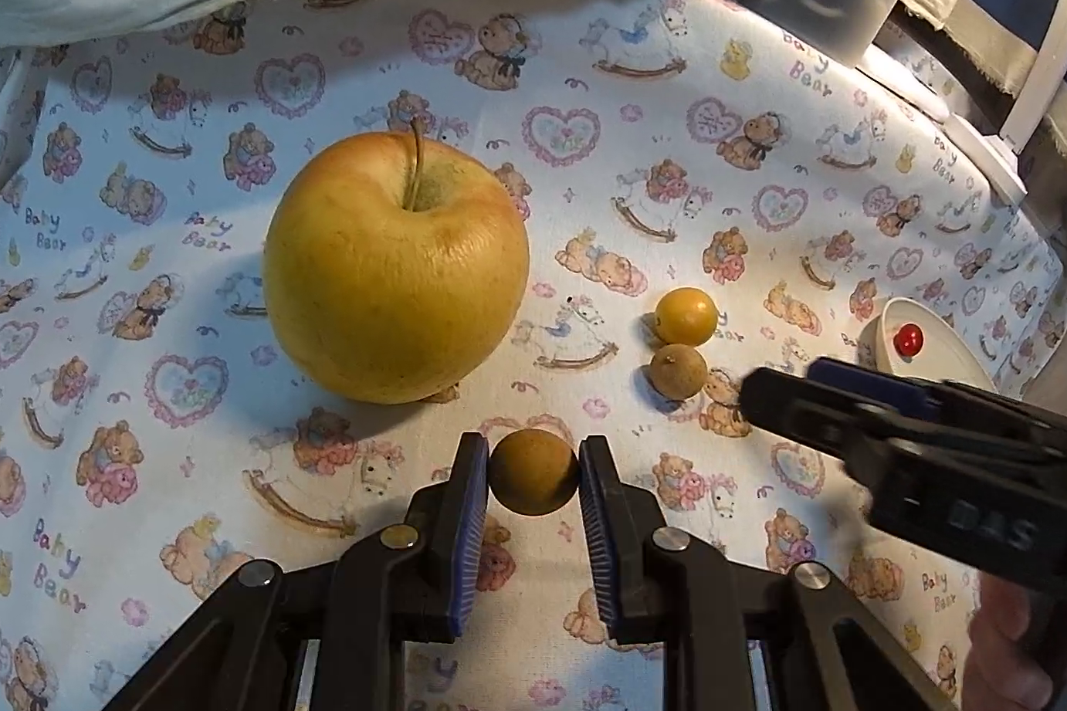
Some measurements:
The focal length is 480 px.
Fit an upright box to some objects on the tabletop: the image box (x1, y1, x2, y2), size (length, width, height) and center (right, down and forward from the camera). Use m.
- yellow apple: [263, 132, 529, 404]; [0.075, 0.065, 0.074]; [-0.044, -0.020, 0.147] m

